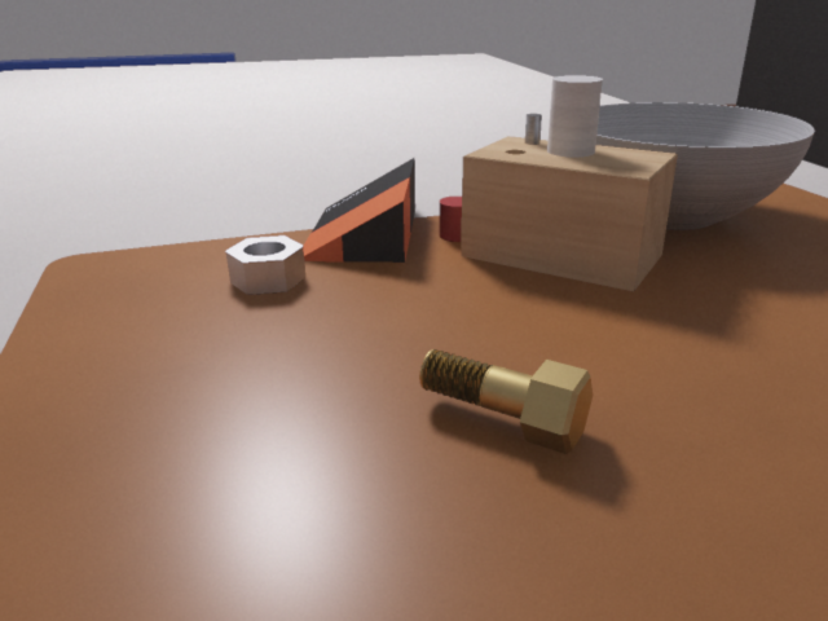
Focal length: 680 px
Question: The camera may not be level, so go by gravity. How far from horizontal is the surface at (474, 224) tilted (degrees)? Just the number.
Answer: 90

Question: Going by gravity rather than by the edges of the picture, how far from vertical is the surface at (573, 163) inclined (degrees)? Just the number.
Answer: 88

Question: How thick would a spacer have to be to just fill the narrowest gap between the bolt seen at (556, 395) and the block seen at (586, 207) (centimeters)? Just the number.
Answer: 8.9

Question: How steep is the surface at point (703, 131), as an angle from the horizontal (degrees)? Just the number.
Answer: 70

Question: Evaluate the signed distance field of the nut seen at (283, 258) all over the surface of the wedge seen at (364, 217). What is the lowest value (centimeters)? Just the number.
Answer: 0.6

